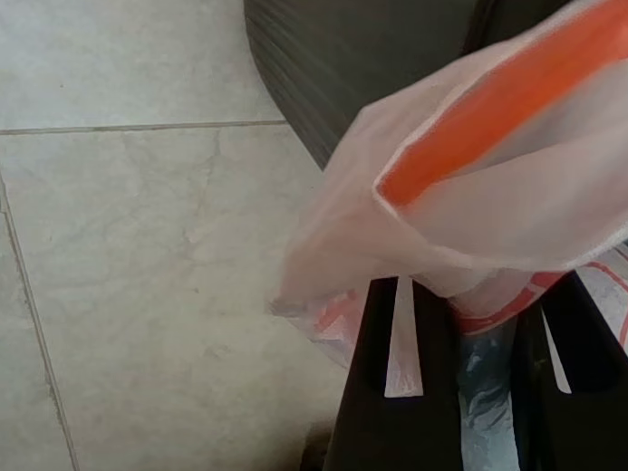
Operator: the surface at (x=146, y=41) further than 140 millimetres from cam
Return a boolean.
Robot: True
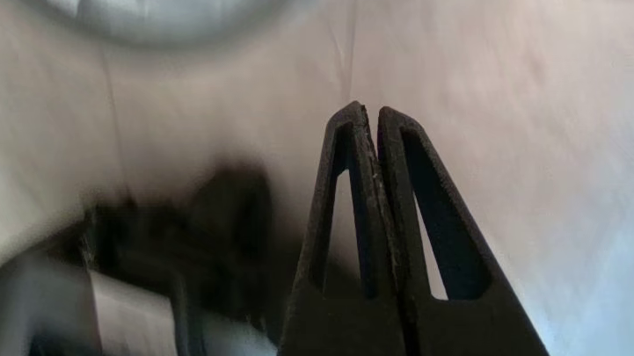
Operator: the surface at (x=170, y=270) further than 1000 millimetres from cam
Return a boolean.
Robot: False
